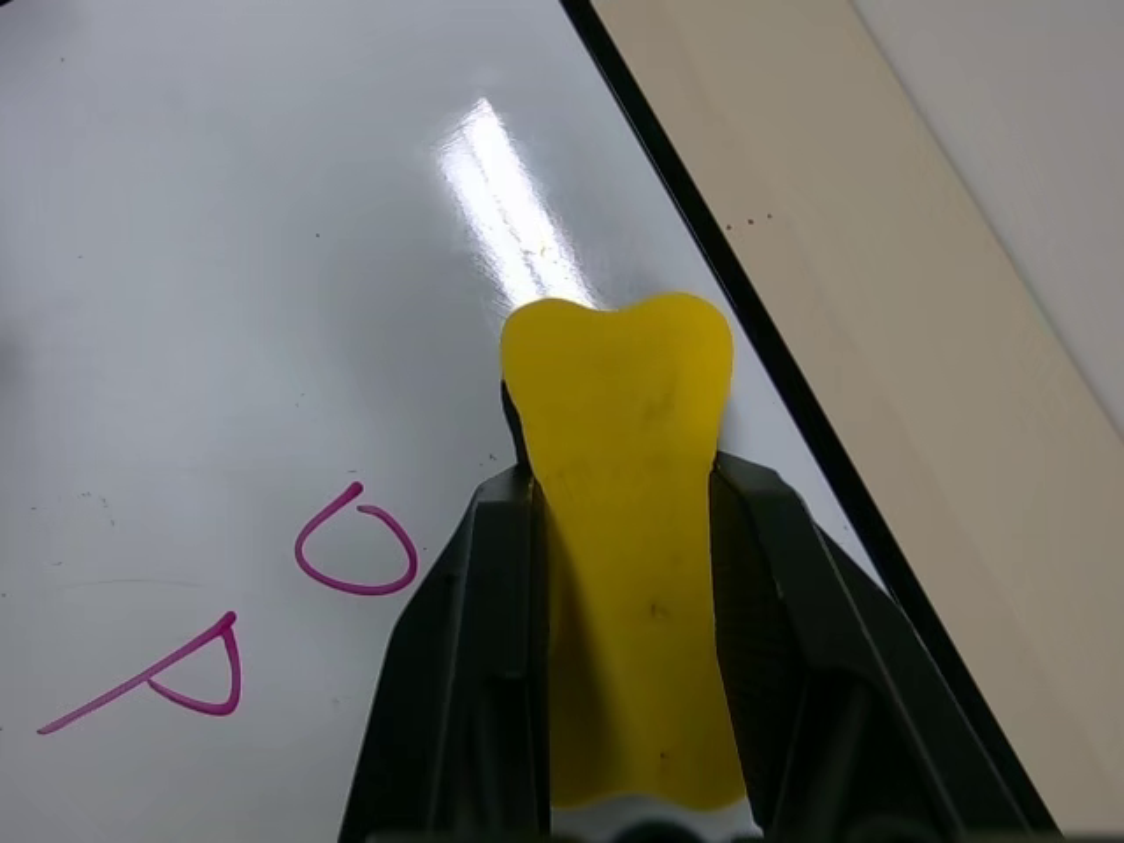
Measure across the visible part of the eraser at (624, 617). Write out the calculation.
Actual size ≈ 6.4 cm
Endpoints: (616, 311), (630, 794)
Apparent size = √((630 - 616)² + (794 - 311)²) = 483 px
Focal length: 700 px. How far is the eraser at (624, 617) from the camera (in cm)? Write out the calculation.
Depth = focal length · actual size / apparent size = 700 · 6.4 / 483 = 9.3 cm
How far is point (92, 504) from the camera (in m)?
0.12
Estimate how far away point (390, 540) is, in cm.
11.9
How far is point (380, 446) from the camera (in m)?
0.12
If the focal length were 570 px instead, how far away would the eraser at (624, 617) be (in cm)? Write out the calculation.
Depth = focal length · actual size / apparent size = 570 · 6.4 / 483 = 7.6 cm
